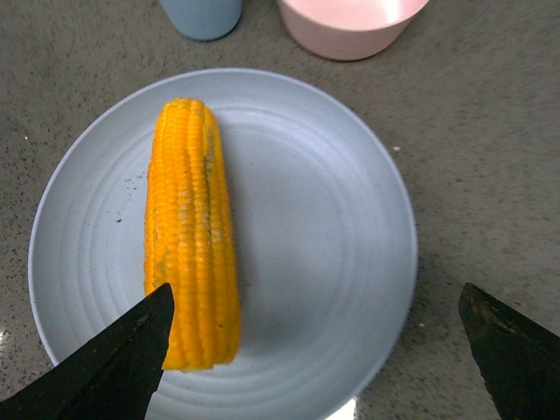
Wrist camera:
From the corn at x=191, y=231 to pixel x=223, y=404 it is 99 millimeters.
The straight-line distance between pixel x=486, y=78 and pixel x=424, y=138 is 74 millimeters.
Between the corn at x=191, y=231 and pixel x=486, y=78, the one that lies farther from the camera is pixel x=486, y=78.
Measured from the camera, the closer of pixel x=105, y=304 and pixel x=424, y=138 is pixel x=105, y=304.
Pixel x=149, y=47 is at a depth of 270 millimeters.
